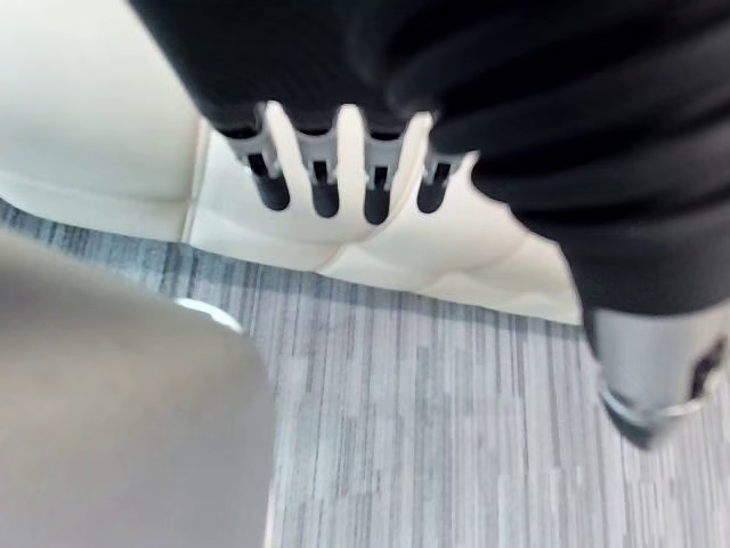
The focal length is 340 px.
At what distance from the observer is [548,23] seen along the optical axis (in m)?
0.072

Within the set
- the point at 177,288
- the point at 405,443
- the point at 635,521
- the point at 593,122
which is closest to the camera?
the point at 593,122

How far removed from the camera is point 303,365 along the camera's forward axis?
622 mm

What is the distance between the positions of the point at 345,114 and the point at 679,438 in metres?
1.604

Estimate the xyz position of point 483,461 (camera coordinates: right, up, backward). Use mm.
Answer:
(250, -404, -788)

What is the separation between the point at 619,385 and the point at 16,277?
0.816 ft

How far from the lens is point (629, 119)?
7.9cm

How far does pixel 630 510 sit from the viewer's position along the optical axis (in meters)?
1.002

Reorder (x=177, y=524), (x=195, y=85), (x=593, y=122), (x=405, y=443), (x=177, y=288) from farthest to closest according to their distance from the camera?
(x=405, y=443) > (x=177, y=288) > (x=177, y=524) > (x=195, y=85) > (x=593, y=122)

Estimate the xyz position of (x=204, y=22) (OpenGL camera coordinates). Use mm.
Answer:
(-42, 64, -84)

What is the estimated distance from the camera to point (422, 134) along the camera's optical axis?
1.178 ft

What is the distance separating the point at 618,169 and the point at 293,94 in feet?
0.305

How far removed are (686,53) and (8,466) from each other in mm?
193

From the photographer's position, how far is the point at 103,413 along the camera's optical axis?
121 mm

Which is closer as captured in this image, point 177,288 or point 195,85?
point 195,85

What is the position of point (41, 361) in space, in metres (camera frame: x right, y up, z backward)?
(-0.107, -0.025, -0.111)

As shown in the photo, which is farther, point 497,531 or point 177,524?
point 497,531

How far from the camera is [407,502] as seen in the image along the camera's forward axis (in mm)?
678

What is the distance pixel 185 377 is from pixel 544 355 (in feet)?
3.175

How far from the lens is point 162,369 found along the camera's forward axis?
15.0 cm

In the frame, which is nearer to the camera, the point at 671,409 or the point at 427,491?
the point at 671,409

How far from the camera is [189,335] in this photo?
0.582ft
